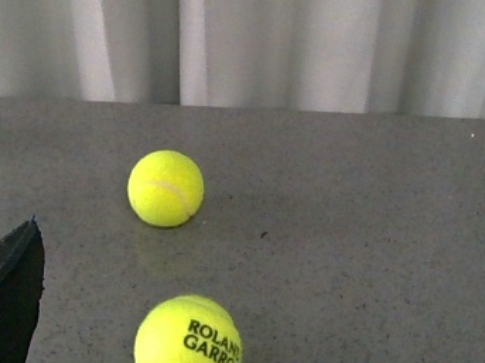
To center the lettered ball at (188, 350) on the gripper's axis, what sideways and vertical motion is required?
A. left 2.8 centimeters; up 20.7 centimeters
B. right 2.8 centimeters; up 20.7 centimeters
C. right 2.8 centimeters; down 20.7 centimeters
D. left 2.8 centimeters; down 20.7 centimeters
D
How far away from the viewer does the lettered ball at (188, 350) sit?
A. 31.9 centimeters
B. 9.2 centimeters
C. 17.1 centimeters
A
